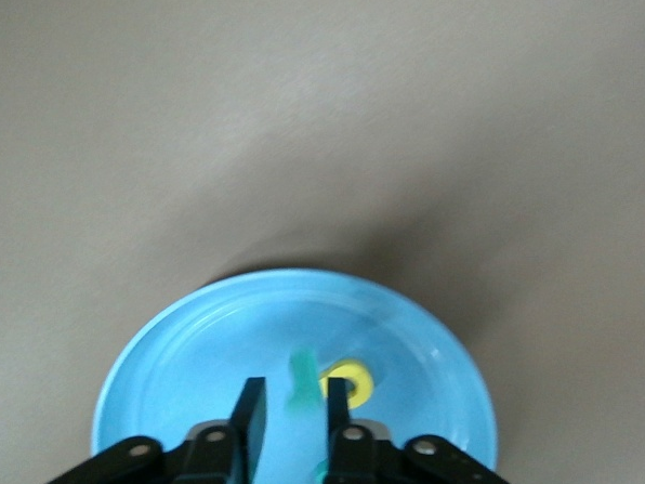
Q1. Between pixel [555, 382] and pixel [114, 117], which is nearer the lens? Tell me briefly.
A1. Should be pixel [114, 117].

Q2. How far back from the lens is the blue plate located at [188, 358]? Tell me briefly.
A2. Somewhere near 21.2 cm.

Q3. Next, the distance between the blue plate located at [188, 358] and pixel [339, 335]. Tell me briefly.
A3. They're about 7.7 cm apart.

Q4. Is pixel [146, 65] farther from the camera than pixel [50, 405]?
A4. no

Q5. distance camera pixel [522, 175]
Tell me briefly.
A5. Looks like 20.4 cm.

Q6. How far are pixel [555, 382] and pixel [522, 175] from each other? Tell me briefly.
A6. Looks like 11.4 cm.

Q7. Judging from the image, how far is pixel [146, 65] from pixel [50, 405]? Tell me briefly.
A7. Around 18.3 cm, point to point.

